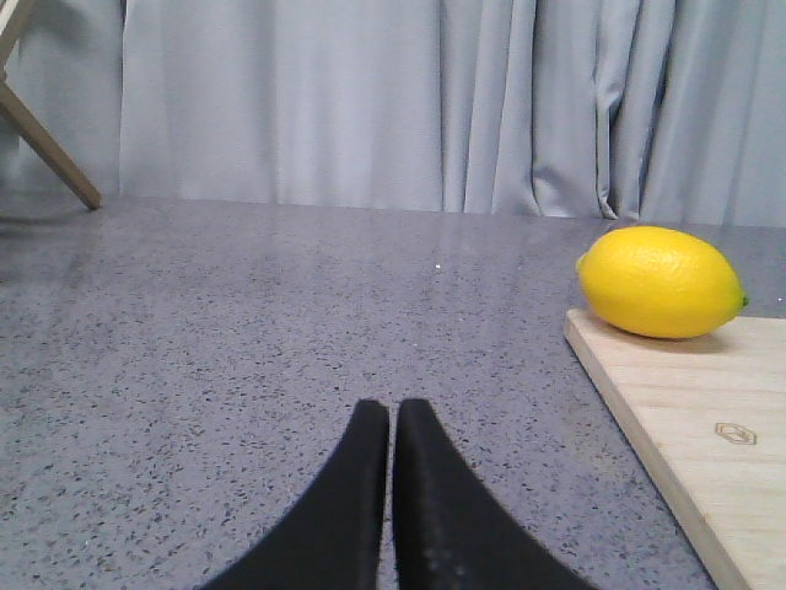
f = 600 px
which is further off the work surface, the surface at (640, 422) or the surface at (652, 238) the surface at (652, 238)
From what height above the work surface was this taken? 17.0 centimetres
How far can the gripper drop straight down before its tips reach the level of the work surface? 10.0 centimetres
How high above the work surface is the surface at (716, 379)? 1.9 centimetres
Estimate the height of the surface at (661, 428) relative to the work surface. 1.9 centimetres
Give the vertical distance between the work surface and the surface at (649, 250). 7.4 centimetres
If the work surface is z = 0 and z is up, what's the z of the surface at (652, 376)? 1.9 centimetres
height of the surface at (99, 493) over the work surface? 0.0 centimetres
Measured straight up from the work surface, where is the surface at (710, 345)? 1.9 centimetres
